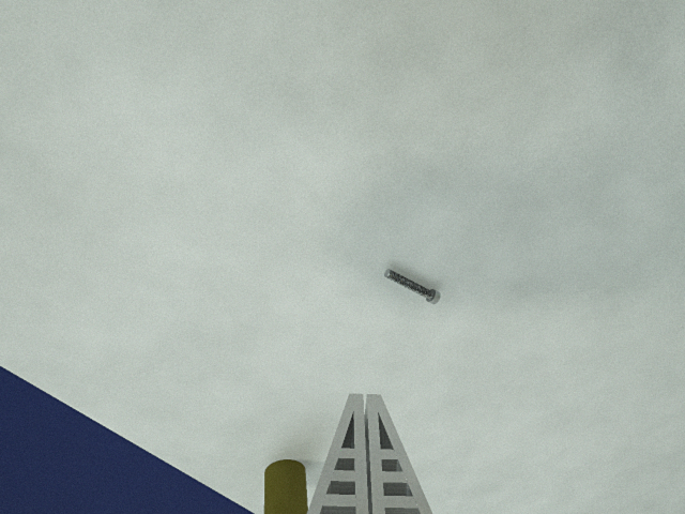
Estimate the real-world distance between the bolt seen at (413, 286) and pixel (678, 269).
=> The Euclidean distance from the bolt seen at (413, 286) to pixel (678, 269) measures 12.9 cm.
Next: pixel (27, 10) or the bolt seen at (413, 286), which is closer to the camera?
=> In the depth comparison of pixel (27, 10) and the bolt seen at (413, 286), the closer one is pixel (27, 10).
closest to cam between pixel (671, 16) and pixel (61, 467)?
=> Between pixel (61, 467) and pixel (671, 16), the nearer to the camera turns out to be pixel (671, 16).
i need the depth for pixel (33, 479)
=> Measured from the camera, pixel (33, 479) is 157.9 cm away.
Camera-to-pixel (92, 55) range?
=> The picture puts pixel (92, 55) at a depth of 15.1 cm.
